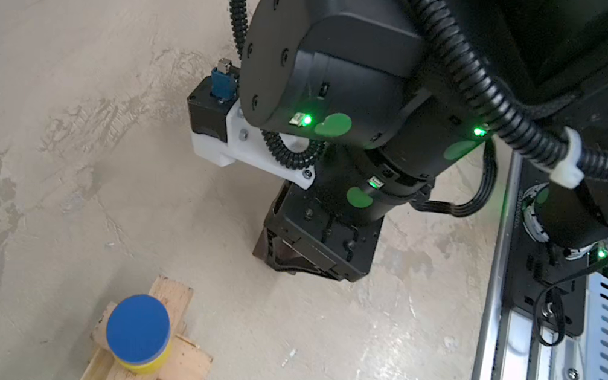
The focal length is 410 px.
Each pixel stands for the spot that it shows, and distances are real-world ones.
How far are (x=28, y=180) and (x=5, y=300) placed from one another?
94 millimetres

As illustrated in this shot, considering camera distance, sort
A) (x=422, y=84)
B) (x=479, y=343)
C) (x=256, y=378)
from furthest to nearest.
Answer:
(x=479, y=343), (x=256, y=378), (x=422, y=84)

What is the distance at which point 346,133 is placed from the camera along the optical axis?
17.5 cm

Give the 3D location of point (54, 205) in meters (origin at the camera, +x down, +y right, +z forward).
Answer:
(0.012, -0.210, 0.324)

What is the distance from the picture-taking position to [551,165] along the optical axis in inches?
6.15

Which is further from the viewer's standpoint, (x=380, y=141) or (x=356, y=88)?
(x=380, y=141)

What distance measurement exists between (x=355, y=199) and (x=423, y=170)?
0.044 meters

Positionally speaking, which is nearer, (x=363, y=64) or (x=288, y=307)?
(x=363, y=64)

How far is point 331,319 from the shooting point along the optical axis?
1.116ft

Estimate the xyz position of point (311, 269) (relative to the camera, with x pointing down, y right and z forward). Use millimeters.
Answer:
(54, 3, 300)

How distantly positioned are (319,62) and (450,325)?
0.289m

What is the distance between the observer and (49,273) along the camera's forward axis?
303 millimetres

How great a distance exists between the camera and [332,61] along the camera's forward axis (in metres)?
0.151

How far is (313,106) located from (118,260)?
9.36 inches

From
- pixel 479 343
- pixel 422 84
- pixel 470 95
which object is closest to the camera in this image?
pixel 470 95

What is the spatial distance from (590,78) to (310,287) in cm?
25.2

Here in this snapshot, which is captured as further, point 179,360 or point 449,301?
point 449,301

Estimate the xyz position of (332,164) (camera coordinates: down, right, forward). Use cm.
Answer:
(-1.5, 1.5, 24.2)

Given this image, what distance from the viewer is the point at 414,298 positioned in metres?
0.366

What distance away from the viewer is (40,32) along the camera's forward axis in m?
0.389

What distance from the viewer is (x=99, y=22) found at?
410 millimetres

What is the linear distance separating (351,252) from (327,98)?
117 mm

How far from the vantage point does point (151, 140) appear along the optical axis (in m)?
0.369
